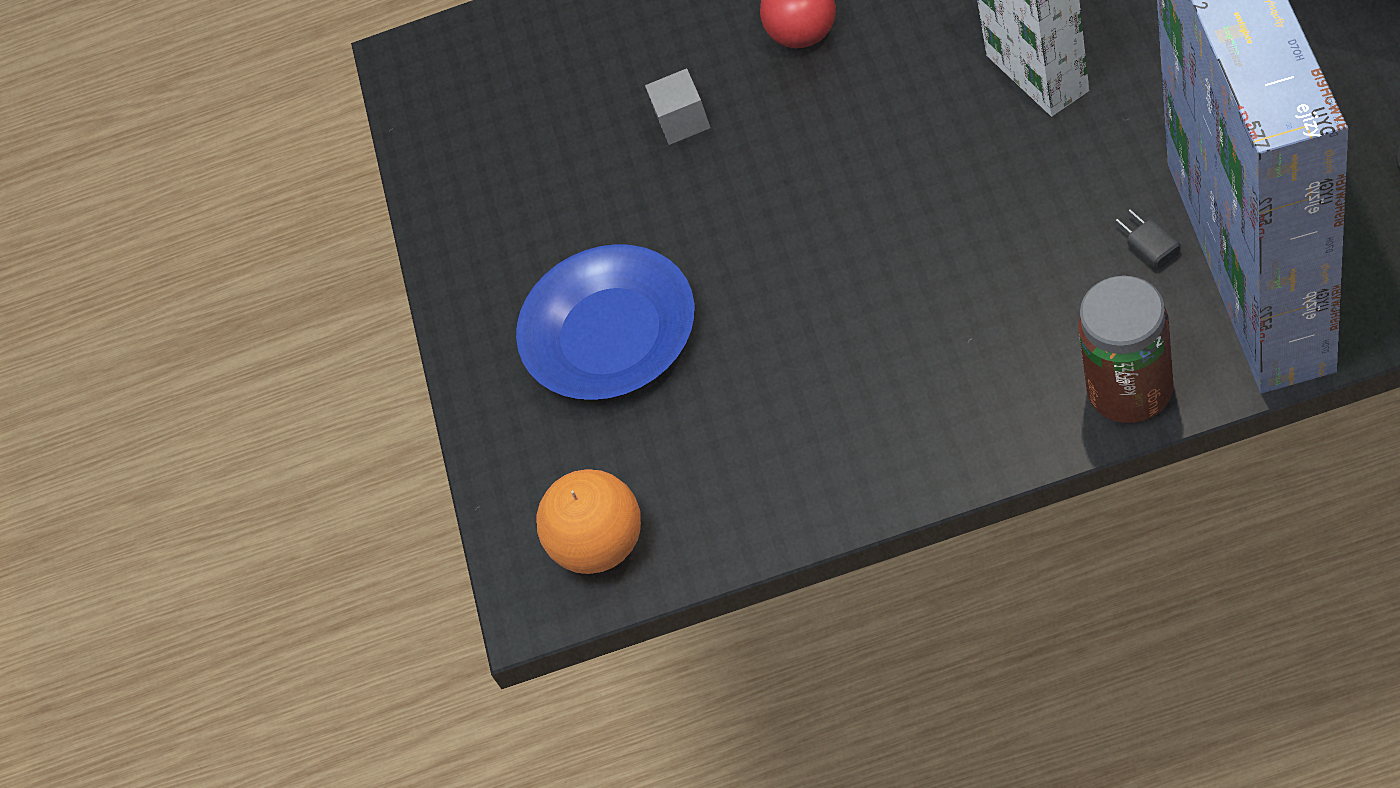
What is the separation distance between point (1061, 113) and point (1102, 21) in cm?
9.8

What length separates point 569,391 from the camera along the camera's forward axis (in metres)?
1.71

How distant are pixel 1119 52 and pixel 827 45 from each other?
0.799 ft

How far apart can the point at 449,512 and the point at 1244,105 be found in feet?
4.95

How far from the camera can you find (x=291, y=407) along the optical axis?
9.302 ft

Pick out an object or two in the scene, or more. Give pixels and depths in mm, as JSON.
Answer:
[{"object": "plate", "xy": [605, 322], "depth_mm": 1754}, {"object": "jar", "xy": [1126, 349], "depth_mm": 1524}]

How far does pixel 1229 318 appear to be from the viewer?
1637 mm

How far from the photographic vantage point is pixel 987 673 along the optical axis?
243.8 centimetres

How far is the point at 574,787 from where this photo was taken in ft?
8.12

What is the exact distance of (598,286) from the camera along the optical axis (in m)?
1.77

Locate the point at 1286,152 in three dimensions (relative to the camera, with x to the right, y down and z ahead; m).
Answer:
(0.362, -0.149, 1.362)

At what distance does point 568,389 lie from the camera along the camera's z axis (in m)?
1.71

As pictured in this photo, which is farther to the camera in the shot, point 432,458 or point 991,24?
point 432,458

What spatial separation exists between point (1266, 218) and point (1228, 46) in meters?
0.11

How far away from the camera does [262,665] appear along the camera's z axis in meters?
2.65

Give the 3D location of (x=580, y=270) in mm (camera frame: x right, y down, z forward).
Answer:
(-96, -99, 1774)

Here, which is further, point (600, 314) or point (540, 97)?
point (540, 97)

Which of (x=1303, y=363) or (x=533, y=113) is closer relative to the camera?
(x=1303, y=363)
